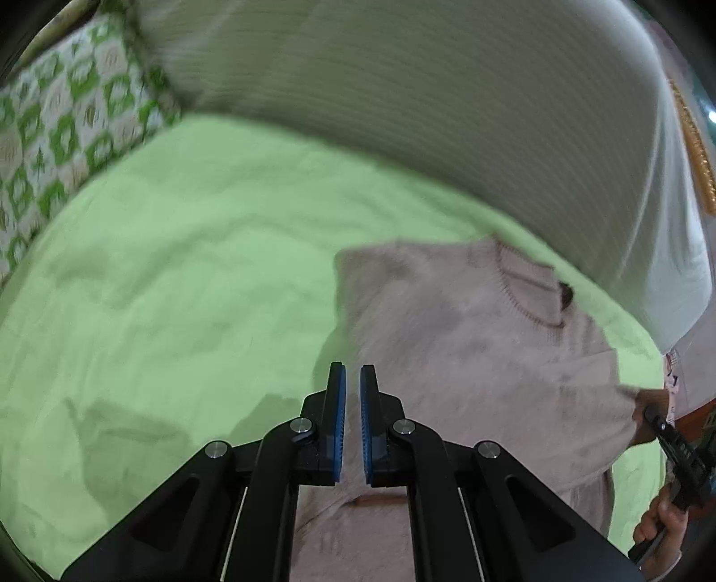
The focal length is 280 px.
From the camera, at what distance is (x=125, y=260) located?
5.74 inches

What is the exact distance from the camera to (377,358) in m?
0.18

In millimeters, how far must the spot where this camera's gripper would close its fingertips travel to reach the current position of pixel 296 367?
61

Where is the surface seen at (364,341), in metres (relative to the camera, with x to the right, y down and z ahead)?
(0.006, 0.027, 0.187)

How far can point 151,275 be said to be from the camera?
0.15 m

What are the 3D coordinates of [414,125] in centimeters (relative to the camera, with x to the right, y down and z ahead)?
(5.4, -16.1, 21.1)

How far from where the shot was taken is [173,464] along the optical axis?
0.12 m

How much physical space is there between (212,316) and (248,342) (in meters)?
0.03

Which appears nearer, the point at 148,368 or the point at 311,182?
the point at 148,368

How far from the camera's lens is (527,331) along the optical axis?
23.9 cm

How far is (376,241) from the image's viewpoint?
0.720ft

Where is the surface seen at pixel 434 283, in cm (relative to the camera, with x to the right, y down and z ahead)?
(6.4, -1.5, 22.0)

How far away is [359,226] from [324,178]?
5.4cm

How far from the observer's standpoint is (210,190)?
0.18 metres

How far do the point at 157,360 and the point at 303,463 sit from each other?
14.2 cm

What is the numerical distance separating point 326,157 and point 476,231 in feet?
0.55

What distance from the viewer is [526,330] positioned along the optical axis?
0.24 metres

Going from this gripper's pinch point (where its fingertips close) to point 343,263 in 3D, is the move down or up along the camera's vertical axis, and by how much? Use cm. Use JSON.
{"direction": "up", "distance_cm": 6.4}

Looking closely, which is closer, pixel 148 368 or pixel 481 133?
pixel 148 368

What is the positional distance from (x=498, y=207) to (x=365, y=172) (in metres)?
0.15

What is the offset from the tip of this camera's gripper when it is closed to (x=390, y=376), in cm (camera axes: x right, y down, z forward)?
(2.4, 1.7, 5.3)

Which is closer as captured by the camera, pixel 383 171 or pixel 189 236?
pixel 189 236

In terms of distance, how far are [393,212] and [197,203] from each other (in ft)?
0.54

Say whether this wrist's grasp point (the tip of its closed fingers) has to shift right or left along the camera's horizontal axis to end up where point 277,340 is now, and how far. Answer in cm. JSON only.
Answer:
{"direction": "left", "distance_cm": 5.2}

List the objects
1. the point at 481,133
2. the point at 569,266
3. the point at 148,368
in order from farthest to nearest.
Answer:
the point at 569,266 > the point at 481,133 > the point at 148,368

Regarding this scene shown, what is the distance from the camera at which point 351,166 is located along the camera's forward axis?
9.05 inches

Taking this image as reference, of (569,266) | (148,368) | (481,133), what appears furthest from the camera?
(569,266)
